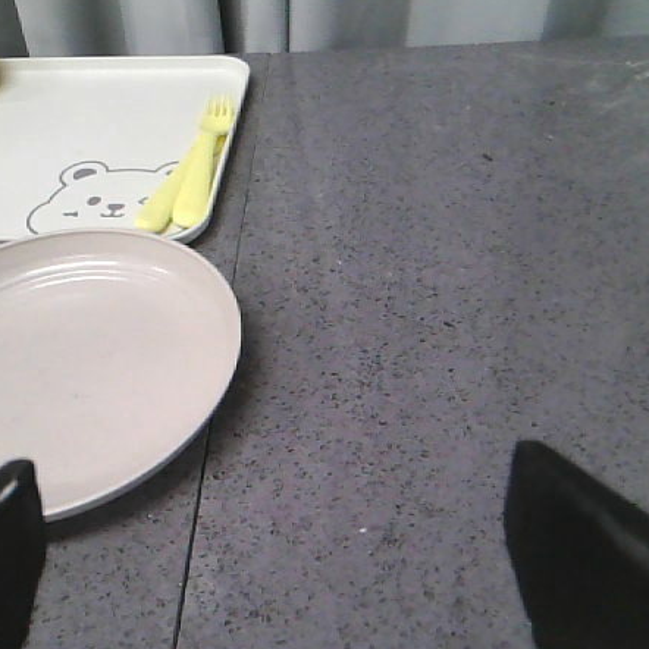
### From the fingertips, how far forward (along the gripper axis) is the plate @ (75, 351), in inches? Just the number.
10.5

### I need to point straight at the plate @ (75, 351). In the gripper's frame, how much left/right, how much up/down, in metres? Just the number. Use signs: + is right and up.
[-0.111, -0.093]

